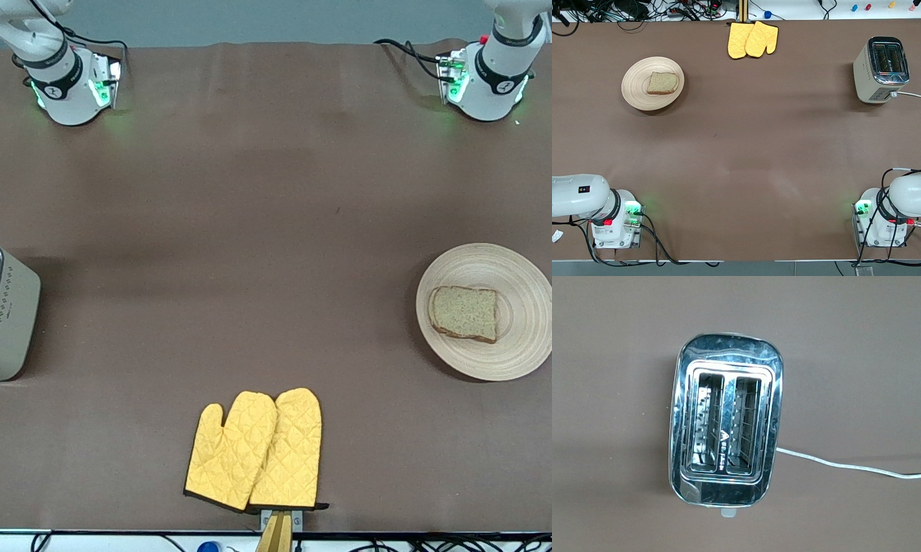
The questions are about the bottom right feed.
### Give an estimate of the overall length of the toaster at (726,442). (in millimetres) Return JSON.
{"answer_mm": 244}

### For a two-finger grasp, how wide is the toaster at (726,442)? (in millimetres) Return JSON.
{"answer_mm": 152}

